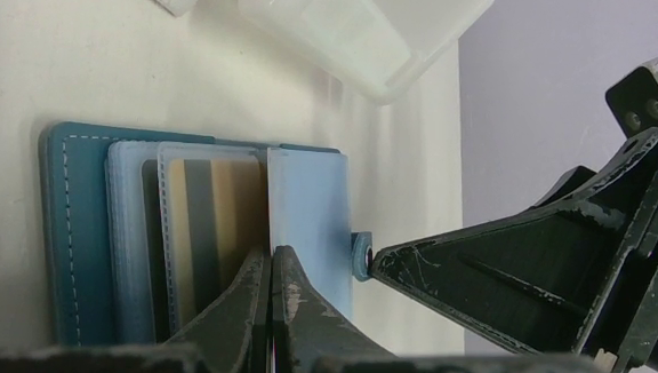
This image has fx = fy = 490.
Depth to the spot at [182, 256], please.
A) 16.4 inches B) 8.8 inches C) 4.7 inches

C) 4.7 inches

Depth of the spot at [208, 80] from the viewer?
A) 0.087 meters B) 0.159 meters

B) 0.159 meters

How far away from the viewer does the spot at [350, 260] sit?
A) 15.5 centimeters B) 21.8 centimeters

B) 21.8 centimeters

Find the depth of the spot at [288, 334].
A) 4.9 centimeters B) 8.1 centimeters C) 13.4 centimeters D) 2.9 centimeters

B) 8.1 centimeters

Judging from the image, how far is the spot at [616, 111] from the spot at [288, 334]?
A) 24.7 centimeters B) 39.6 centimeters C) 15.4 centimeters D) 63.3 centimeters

A) 24.7 centimeters

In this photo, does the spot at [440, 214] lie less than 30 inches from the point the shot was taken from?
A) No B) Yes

B) Yes

